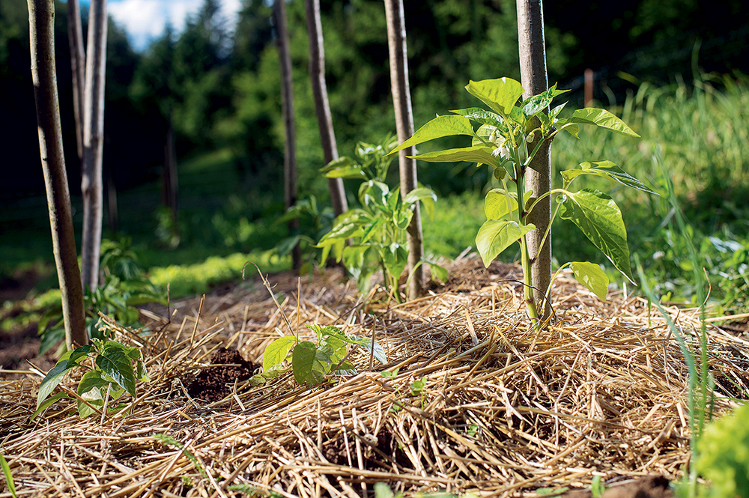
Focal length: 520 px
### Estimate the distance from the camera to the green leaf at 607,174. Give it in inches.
23.0

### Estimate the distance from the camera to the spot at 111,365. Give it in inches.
24.4

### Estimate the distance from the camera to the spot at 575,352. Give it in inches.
24.5

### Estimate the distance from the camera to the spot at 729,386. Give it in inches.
24.2

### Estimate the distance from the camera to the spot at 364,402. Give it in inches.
23.1

